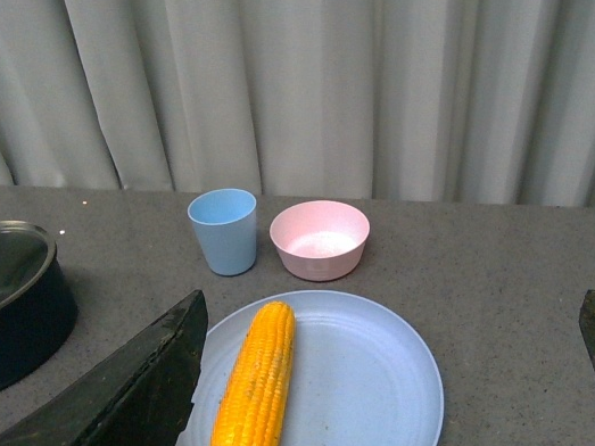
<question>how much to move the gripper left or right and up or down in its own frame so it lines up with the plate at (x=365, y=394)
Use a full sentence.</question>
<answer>Aligning the claw with the plate at (x=365, y=394) in the tool frame takes 0.7 centimetres to the right and 27.6 centimetres down.</answer>
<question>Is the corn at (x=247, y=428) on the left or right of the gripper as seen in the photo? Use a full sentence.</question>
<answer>The corn at (x=247, y=428) is positioned to the gripper's left.</answer>
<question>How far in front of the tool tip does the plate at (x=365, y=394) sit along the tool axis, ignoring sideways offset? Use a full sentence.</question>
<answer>Ignoring sideways offset, the plate at (x=365, y=394) is ahead of the fingertips along the gripper's axis by 18.2 centimetres.</answer>
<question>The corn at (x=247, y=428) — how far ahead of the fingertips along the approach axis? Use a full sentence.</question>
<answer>The along-axis distance from the fingertips to the corn at (x=247, y=428) works out to 11.9 centimetres.</answer>
